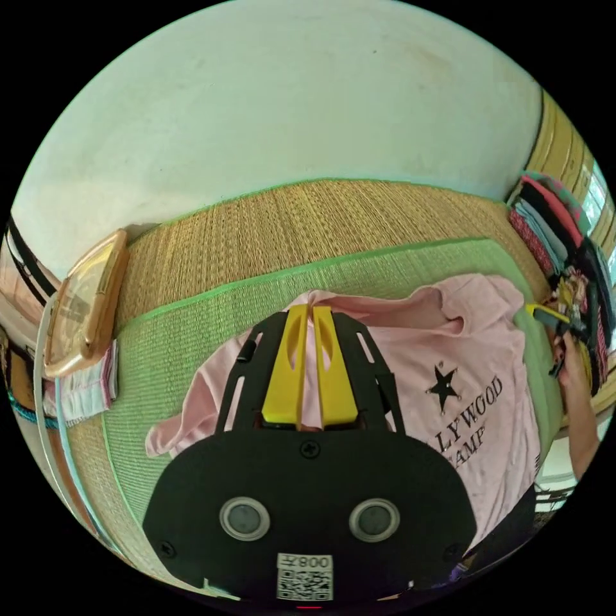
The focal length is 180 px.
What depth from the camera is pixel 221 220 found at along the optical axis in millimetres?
432

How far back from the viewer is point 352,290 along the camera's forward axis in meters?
0.344

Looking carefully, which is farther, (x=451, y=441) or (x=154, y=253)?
(x=154, y=253)

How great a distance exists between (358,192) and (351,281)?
36.3cm

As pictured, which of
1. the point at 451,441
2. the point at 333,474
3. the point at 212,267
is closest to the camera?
the point at 333,474

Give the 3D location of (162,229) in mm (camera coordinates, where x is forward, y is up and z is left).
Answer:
(430, 273, 478)

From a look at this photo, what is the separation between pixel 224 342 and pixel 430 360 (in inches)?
14.62

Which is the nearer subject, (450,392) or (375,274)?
(450,392)

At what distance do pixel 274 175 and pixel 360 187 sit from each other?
289mm

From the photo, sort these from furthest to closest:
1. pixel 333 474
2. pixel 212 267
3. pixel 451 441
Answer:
pixel 212 267, pixel 451 441, pixel 333 474

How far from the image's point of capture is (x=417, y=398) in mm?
257

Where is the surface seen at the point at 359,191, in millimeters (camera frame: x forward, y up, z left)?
(502, 400, -163)

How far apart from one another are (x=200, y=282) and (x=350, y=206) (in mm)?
441

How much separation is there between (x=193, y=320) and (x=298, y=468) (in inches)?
13.90

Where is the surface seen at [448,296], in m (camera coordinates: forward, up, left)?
(0.328, 0.039, -0.304)

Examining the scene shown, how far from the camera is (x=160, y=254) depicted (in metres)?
0.385

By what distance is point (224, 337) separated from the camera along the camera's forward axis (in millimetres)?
299

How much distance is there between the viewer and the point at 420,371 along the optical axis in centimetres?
27.6

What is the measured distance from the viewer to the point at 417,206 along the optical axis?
0.499 metres

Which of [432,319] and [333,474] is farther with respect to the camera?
[432,319]

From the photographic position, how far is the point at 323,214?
1.450 feet

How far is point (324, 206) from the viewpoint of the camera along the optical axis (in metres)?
0.456

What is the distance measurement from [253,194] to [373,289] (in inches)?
18.34
